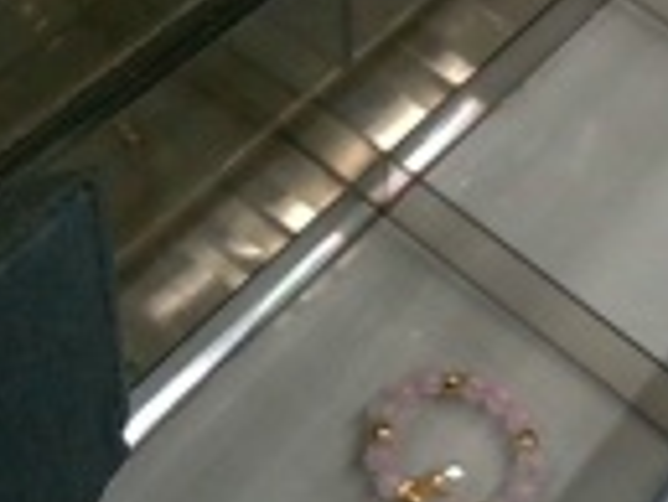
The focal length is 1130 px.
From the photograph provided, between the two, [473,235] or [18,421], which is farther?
[473,235]

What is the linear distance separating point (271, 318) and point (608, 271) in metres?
0.057

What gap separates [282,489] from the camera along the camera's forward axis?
6.92 inches

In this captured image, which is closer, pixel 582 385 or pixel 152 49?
pixel 152 49

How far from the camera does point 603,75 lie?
0.693ft

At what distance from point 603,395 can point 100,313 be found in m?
0.112

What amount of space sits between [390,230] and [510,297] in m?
0.024

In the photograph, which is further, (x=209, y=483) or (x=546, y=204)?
(x=546, y=204)

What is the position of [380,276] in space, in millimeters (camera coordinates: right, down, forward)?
(9, 4, 192)

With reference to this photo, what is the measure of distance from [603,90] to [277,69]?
83 millimetres

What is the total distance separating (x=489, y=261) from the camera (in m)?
0.192

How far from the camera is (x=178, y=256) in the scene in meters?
0.192

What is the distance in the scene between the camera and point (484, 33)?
214 mm

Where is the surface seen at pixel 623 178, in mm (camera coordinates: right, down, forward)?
(53, -13, 200)

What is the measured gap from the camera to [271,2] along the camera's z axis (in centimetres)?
14.1

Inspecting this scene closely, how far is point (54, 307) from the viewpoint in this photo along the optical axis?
0.083 m

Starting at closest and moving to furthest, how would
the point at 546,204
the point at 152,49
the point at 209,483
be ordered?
the point at 152,49
the point at 209,483
the point at 546,204

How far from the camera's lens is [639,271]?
0.628ft

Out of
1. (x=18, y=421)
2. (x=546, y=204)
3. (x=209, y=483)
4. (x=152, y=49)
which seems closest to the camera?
(x=18, y=421)

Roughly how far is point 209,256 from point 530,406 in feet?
0.190

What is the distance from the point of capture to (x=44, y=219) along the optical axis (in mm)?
83

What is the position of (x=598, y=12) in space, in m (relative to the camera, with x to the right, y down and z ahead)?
(0.053, -0.048, 0.219)
